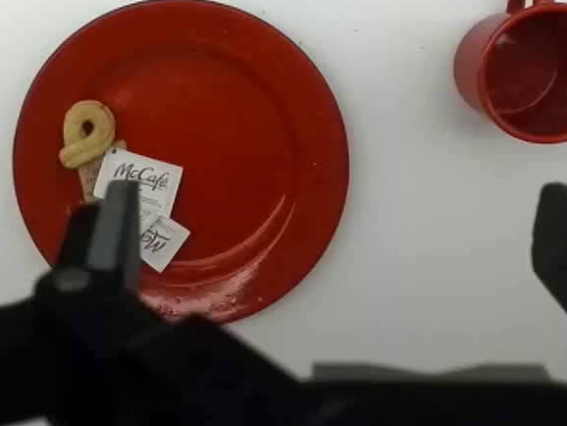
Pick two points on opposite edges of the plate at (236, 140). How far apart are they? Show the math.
Actual size ≈ 26.2 cm
Opposite edges: (31, 85), (339, 221)
Size in pixels = √((339 - 31)² + (221 - 85)²) = 337 px
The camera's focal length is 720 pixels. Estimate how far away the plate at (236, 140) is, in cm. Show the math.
Depth = focal length · actual size / size in pixels = 720 · 26.2 / 337 = 56.0 cm
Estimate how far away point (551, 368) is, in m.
0.571
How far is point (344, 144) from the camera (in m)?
0.548
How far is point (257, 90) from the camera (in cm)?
56.1
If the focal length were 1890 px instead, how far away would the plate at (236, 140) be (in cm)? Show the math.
Depth = focal length · actual size / size in pixels = 1890 · 26.2 / 337 = 146.9 cm
